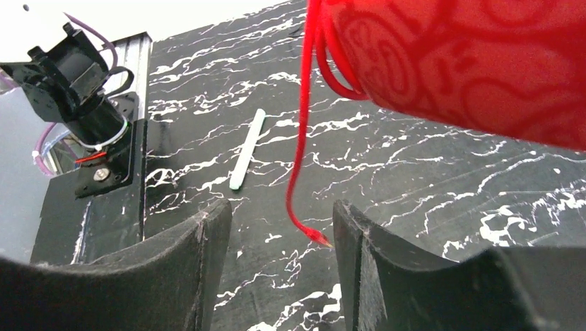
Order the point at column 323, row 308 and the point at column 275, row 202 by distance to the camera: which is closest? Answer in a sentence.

The closer one is the point at column 323, row 308.

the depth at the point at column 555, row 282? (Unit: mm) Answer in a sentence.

The point at column 555, row 282 sits about 31 millimeters away.

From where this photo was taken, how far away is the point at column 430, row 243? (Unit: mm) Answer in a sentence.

It's 268 millimeters away.

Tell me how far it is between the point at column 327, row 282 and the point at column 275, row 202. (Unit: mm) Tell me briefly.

Around 99 millimeters.

